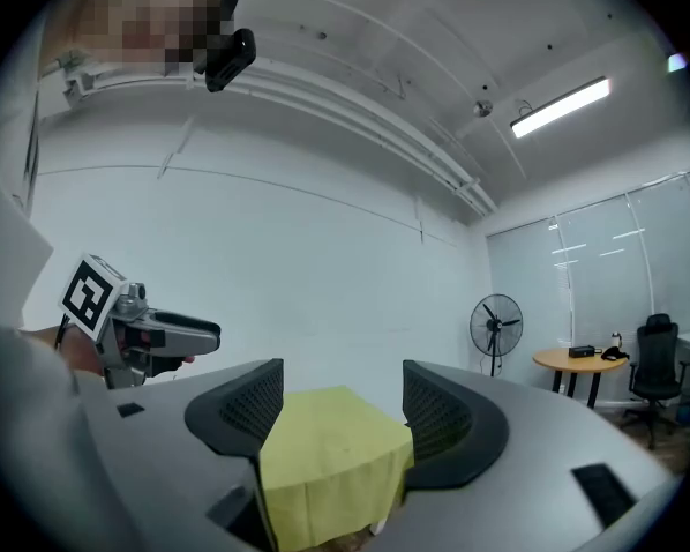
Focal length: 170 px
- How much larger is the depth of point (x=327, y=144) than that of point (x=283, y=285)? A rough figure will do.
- 0.3 m.
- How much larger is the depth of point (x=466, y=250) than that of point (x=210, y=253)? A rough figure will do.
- 1.5 m.
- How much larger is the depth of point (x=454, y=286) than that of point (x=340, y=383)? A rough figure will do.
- 0.9 m.
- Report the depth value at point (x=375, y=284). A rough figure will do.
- 1.4 m.
